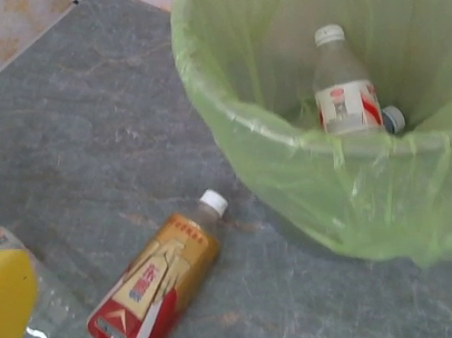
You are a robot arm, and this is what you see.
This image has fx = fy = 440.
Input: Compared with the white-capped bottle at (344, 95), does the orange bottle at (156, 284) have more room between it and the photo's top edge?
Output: yes
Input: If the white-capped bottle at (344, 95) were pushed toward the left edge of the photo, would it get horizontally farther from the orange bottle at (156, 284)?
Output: no
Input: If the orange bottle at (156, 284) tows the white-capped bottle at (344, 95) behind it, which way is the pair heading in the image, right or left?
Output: left
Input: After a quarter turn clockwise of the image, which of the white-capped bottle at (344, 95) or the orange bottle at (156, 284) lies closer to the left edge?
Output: the orange bottle
